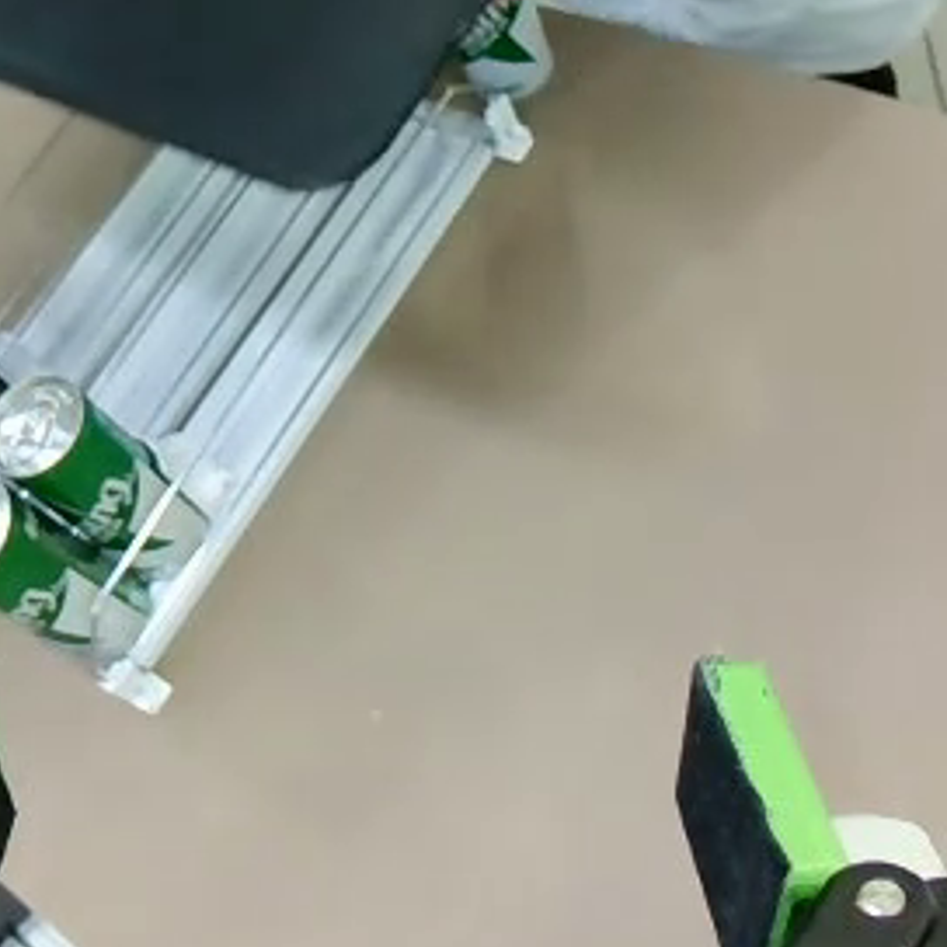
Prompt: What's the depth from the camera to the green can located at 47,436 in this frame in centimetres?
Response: Roughly 54.3 cm from the viewpoint.

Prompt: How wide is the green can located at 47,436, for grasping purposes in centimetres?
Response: That'd be about 5.0 cm.

